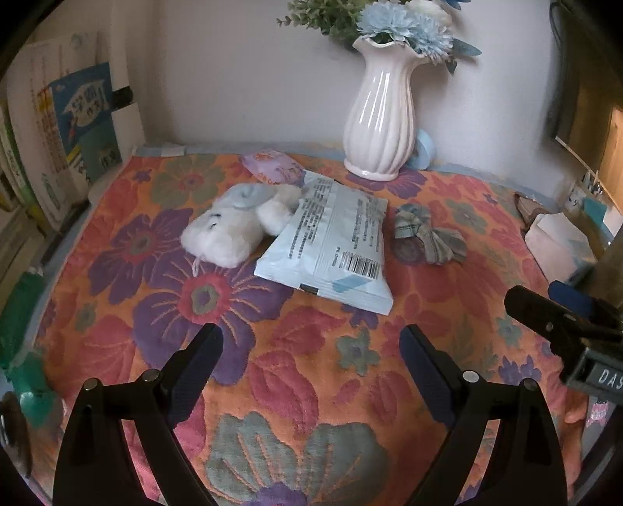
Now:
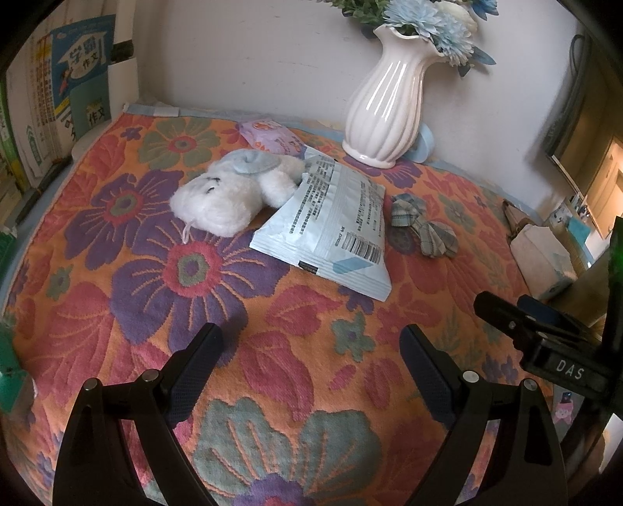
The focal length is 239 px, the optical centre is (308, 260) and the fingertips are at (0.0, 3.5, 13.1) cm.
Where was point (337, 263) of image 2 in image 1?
[336, 282]
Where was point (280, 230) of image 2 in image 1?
[280, 256]
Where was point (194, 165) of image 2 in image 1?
[202, 201]
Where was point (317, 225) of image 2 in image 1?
[313, 248]
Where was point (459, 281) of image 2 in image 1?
[470, 286]
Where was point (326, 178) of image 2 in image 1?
[322, 201]
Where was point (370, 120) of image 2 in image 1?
[365, 134]
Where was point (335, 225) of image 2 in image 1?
[331, 247]
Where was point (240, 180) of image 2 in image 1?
[239, 214]
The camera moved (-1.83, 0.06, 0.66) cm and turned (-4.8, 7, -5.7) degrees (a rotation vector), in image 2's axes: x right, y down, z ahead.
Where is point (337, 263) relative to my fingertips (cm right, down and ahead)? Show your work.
Match in image 1: (336, 282)
Lens distortion: small
With the camera's turn undone = (336, 282) rotated by (4.8, -7, 5.7) degrees = (305, 263)
Parallax in x = 305 - 337 = -32 px
Pixels from centre = 305 - 308 = -3 px
Depth = (focal length · move right - pixels from centre · move ahead) / parallax = (239 · (-1.83) - (-3) · 0.66) / (-32) = (-437.37 - (-1.98)) / (-32) = -435.39 / (-32) = 13.6 cm
Right of the camera = (x - centre x) · depth / focal length = (337 - 308) · 13.6 / 239 = 1.7 cm
Down from the camera = (y - centre y) · depth / focal length = (263 - 260) · 13.6 / 239 = 0.2 cm
From the fingertips = (right, down, depth) - fingertips = (1.7, 0.2, 13.6) - (0.0, 3.5, 13.1) = (1.7, -3.3, 0.5) cm
Between the fingers? no
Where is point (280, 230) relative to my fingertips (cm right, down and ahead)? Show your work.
Match in image 1: (280, 256)
Lens distortion: small
With the camera's turn undone = (280, 256) rotated by (4.8, -7, 5.7) degrees = (251, 231)
Parallax in x = 251 - 280 = -29 px
Pixels from centre = 251 - 308 = -57 px
Depth = (focal length · move right - pixels from centre · move ahead) / parallax = (239 · (-1.83) - (-57) · 0.66) / (-29) = (-437.37 - (-37.62)) / (-29) = -399.75 / (-29) = 13.8 cm
Right of the camera = (x - centre x) · depth / focal length = (280 - 308) · 13.8 / 239 = -1.6 cm
Down from the camera = (y - centre y) · depth / focal length = (230 - 260) · 13.8 / 239 = -1.7 cm
From the fingertips = (right, down, depth) - fingertips = (-1.6, -1.7, 13.8) - (0.0, 3.5, 13.1) = (-1.6, -5.2, 0.7) cm
Between the fingers? no
